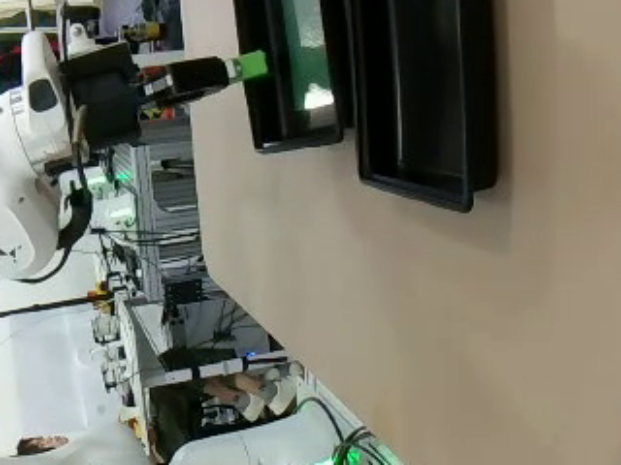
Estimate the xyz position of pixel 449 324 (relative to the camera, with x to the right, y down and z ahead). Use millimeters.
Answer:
(98, 62, 484)

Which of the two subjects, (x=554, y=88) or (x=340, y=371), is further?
(x=340, y=371)

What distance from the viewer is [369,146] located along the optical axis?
0.511 meters

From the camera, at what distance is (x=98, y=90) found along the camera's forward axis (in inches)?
23.29

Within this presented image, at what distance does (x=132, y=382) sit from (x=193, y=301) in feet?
1.830

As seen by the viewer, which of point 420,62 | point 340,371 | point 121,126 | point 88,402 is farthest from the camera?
point 88,402

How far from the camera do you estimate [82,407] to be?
258.5 centimetres

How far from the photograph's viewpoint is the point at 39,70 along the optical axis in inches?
21.63

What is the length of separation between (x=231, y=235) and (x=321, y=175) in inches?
12.47

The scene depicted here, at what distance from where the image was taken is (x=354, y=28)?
494 mm

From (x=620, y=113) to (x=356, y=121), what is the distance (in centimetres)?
22.9

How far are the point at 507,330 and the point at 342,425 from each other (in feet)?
2.123

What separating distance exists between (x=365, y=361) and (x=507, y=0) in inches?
13.72

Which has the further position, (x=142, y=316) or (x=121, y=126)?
(x=142, y=316)

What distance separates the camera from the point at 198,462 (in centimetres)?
96.6

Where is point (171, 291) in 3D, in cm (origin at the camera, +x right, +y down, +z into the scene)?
(-55.7, 23.5, 279.2)

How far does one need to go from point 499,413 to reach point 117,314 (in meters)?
2.502

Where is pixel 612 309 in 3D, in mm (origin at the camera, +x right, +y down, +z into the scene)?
(156, 35, 340)

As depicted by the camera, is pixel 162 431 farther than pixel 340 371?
Yes

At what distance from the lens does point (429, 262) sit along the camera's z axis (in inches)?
19.70

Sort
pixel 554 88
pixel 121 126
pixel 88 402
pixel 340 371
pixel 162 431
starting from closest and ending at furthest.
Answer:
1. pixel 554 88
2. pixel 121 126
3. pixel 340 371
4. pixel 88 402
5. pixel 162 431

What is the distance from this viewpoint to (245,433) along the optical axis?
1029 mm

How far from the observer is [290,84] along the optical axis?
2.108 ft
